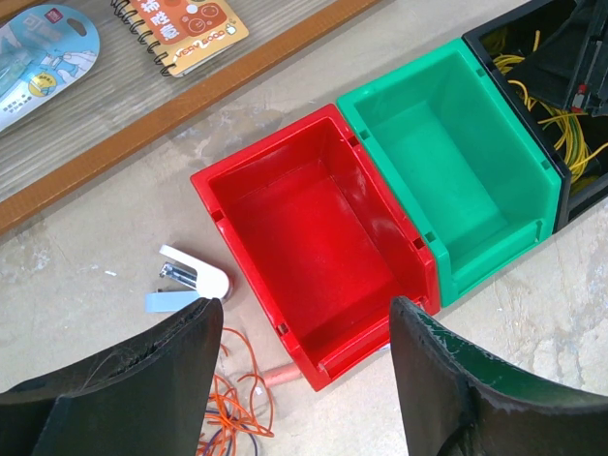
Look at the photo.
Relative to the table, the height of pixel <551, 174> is 79mm.
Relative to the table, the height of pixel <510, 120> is 79mm.
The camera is 362mm above the table.
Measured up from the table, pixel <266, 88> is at 0mm.
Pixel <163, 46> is 30mm above the table.
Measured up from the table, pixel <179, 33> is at 29mm.
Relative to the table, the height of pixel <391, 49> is 0mm.
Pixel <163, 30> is 29mm above the table.
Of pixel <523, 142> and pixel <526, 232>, pixel <526, 232> is lower.
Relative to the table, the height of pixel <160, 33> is 29mm.
